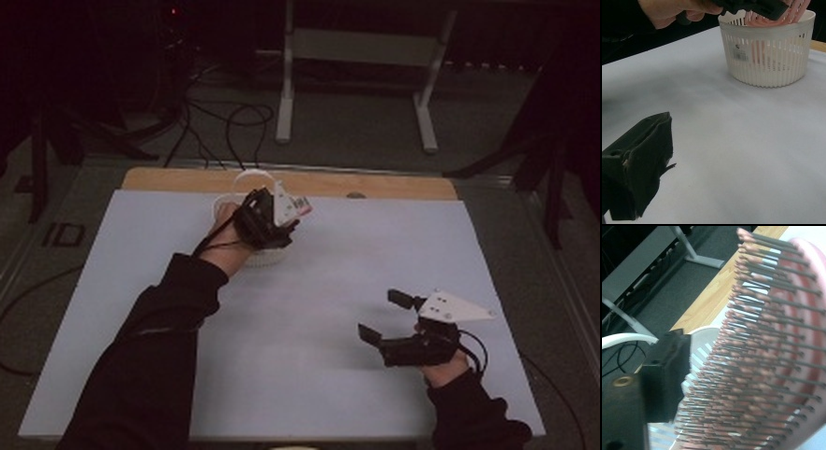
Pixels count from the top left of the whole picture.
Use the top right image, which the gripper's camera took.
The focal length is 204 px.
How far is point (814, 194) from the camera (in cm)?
18.9
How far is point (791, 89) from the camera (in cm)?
33.0
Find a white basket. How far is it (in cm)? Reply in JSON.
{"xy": [767, 51], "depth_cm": 29.5}
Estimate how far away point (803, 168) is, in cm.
21.2
